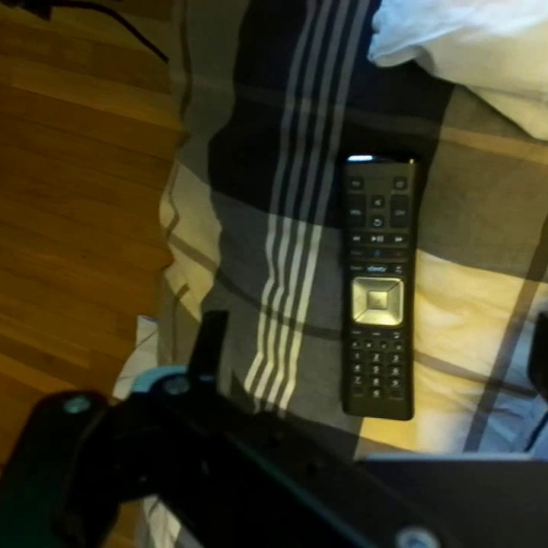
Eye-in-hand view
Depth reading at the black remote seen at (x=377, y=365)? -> 38.1 cm.
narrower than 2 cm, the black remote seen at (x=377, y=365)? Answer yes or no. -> No.
